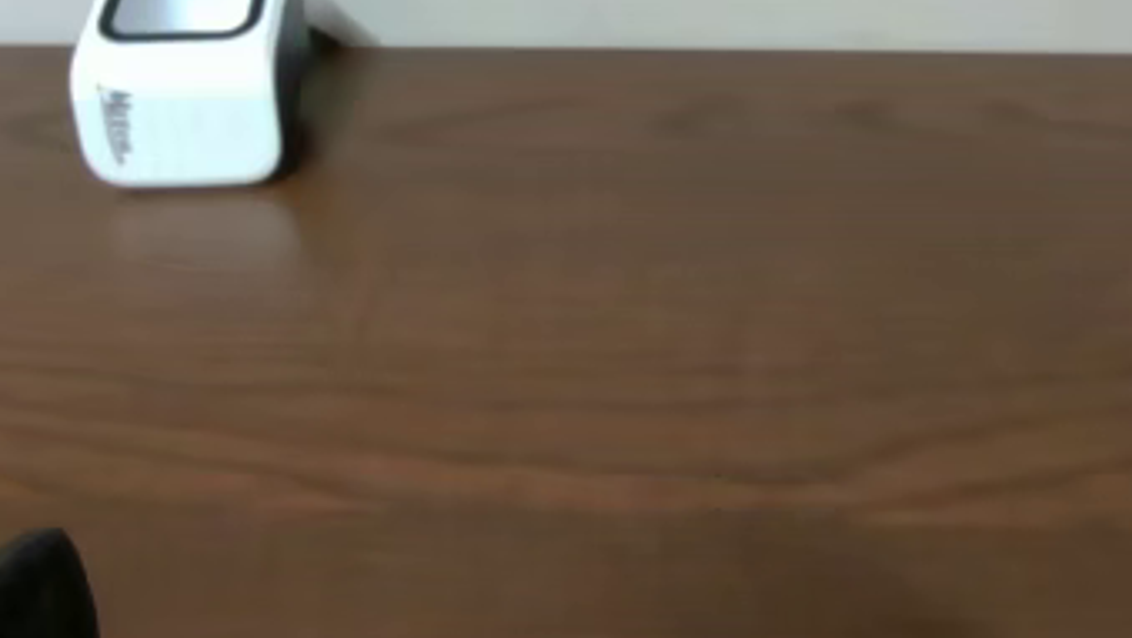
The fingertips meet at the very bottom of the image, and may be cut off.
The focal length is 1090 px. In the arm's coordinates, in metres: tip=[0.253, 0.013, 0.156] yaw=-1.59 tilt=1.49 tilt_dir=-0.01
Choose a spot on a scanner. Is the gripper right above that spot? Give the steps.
Scanner: pixel (181, 55)
Spot straight below the gripper: below the picture
Error right in the picture ≈ -0.186 m
Error up in the picture ≈ 0.359 m
Picture right, in the arm's axes = (cos(yaw), sin(yaw)) = (cos(-1.59), sin(-1.59)) = (-0.019, -1.000)
Picture up, in the arm's axes = (-sin(yaw), cos(yaw)) = (1.000, -0.019)
Move = error right × picture right + error up × picture up = -0.186 × (-0.019, -1.000) + 0.359 × (1.000, -0.019) = (0.363, 0.179) m
Target = tip + move = (0.253, 0.013) + (0.363, 0.179) = (0.616, 0.192) m
Length of the move = √(0.363² + 0.179²) = 0.405 m
Lined up (within 0.02 m)? 0.405 ≥ 0.02, so no
